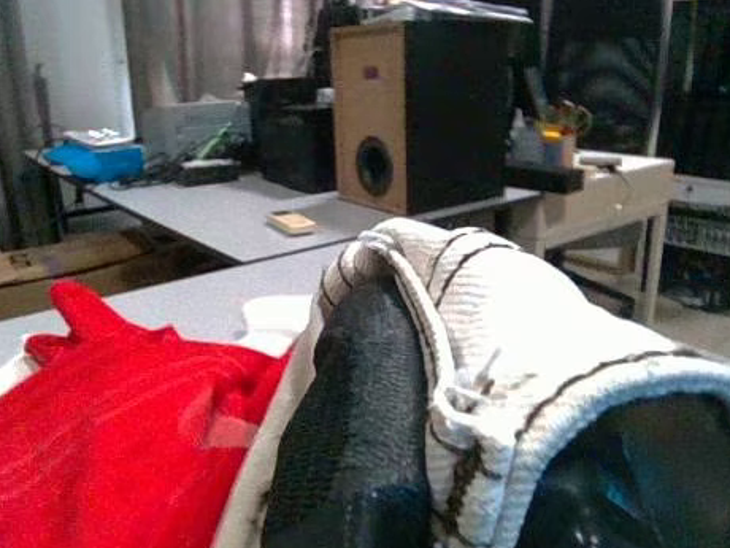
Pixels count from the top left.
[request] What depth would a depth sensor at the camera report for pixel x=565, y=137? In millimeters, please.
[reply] about 1312 millimetres
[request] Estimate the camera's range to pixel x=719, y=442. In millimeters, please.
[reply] about 69 millimetres
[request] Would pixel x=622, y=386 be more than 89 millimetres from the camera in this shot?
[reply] no
